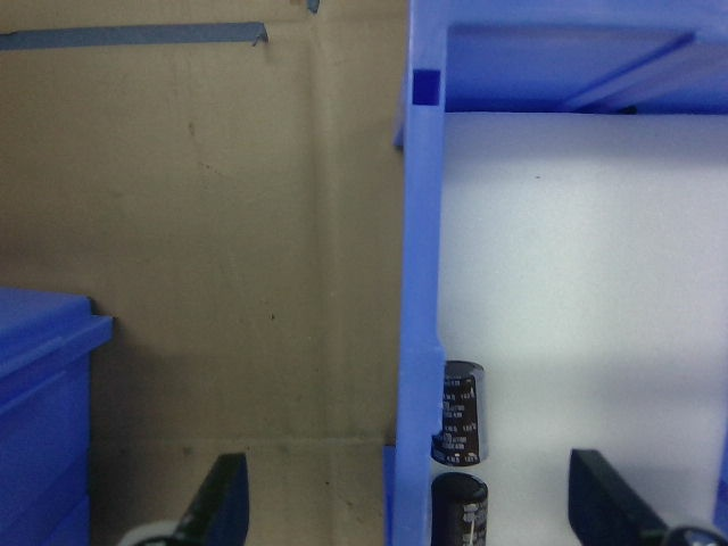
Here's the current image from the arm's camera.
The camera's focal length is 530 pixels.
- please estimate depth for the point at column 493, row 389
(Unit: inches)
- 11.0 inches
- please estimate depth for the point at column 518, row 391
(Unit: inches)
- 11.0 inches
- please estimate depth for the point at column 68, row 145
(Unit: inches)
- 10.7 inches
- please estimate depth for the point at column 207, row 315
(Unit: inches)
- 11.1 inches
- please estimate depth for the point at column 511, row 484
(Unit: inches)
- 11.1 inches
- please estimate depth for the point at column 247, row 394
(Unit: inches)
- 11.4 inches
